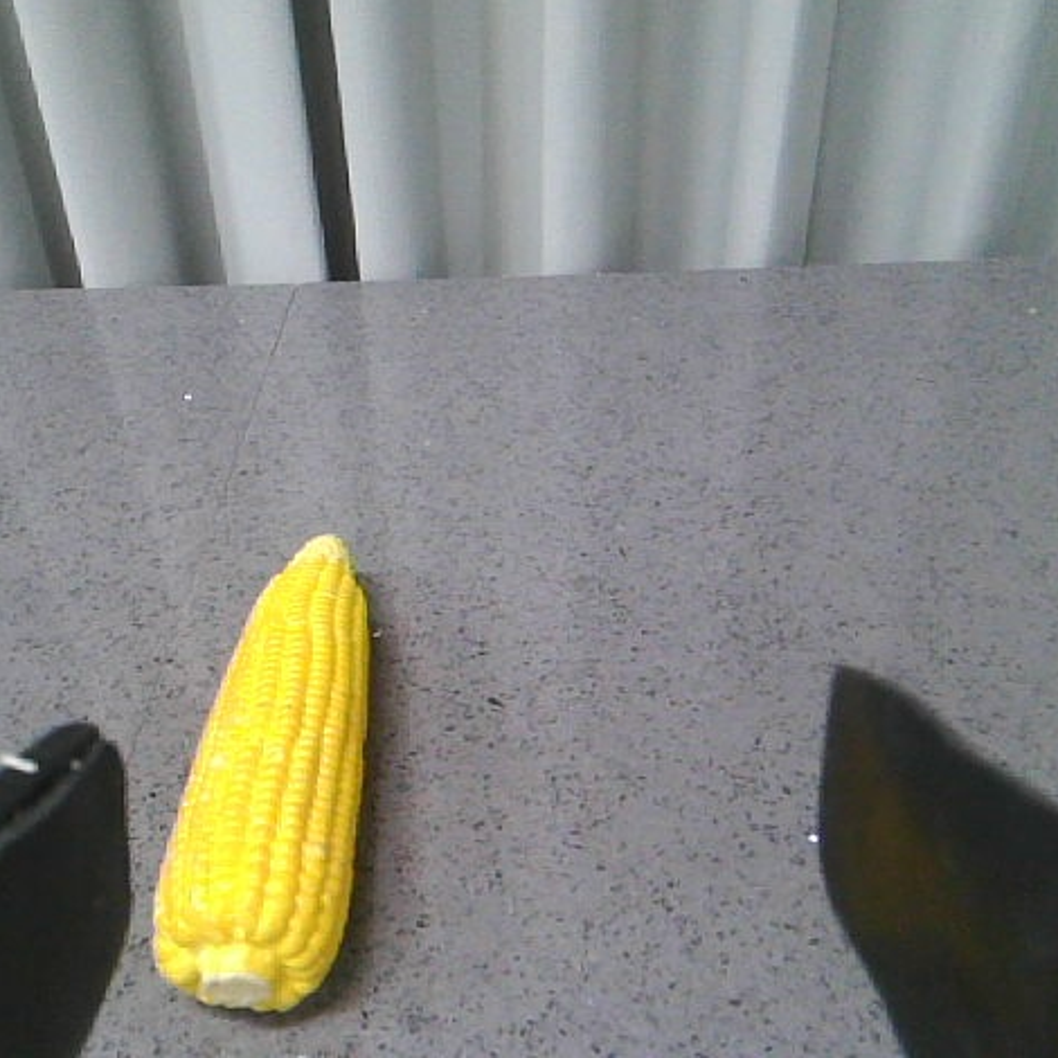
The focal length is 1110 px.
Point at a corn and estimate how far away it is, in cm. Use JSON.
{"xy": [253, 890], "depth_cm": 28.0}
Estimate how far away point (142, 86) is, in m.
0.651
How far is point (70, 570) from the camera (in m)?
0.460
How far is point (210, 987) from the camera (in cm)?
27.9
